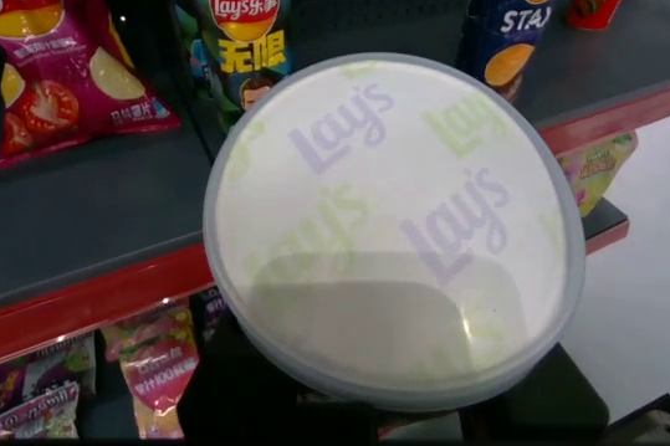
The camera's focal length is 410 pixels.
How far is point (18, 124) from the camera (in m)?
0.364
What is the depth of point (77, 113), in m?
0.369
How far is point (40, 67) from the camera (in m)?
0.343
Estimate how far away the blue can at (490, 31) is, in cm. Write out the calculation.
True size ~ 6.6 cm
Endpoints: (464, 20), (532, 50)
Size in the image = sqrt((532 - 464)**2 + (50 - 20)**2) = 74 px
Depth = focal length * true size / size in the image = 410 * 6.6 / 74 = 36.6 cm
